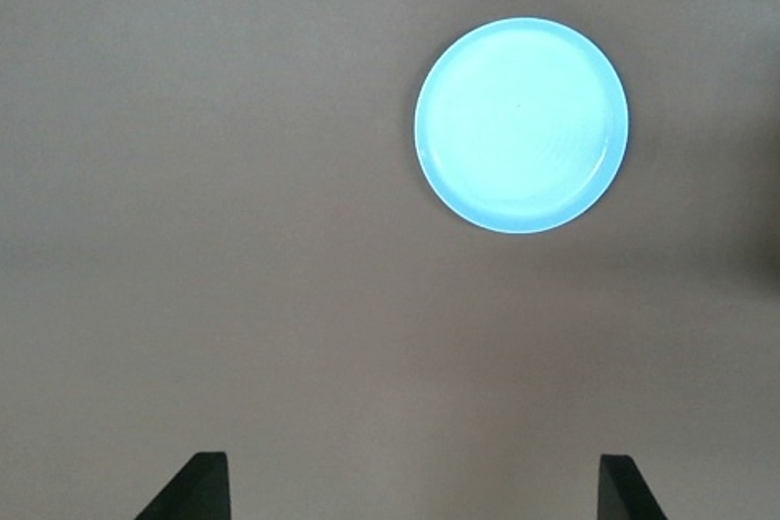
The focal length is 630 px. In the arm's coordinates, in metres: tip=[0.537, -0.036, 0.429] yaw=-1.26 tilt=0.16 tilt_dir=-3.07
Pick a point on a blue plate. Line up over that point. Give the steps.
Blue plate: at (521, 112)
Where the gripper would land: (458, 210)
Error right in the picture ≈ 0.056 m
Error up in the picture ≈ 0.086 m
Picture right, in the arm's axes = (cos(yaw), sin(yaw)) = (cos(-1.26), sin(-1.26)) = (0.306, -0.952)
Picture up, in the arm's axes = (-sin(yaw), cos(yaw)) = (0.952, 0.306)
Move = error right * picture right + error up * picture up = 0.056 * (0.306, -0.952) + 0.086 * (0.952, 0.306) = (0.099, -0.027) m
Goal = tip + move = (0.537, -0.036) + (0.099, -0.027) = (0.636, -0.063) m
Distance to move = sqrt(0.099^2 + (-0.027)^2) = 0.103 m
Lined up before moving (within 0.02 m)? 0.103 >= 0.02, so no
